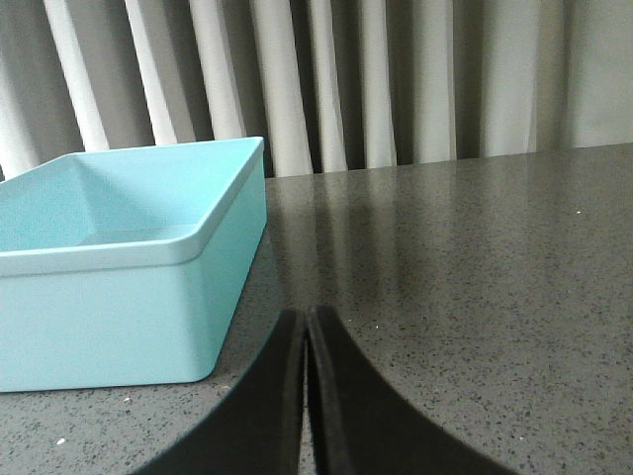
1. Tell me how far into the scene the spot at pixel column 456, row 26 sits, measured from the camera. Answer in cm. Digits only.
71.4
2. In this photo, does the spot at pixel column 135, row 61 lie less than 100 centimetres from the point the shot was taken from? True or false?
true
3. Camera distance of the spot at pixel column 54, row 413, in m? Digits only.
0.307
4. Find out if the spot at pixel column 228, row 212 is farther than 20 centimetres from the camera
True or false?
true
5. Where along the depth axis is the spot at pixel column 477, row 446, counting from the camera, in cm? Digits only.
25.1
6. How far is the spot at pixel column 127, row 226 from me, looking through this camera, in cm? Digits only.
60.2
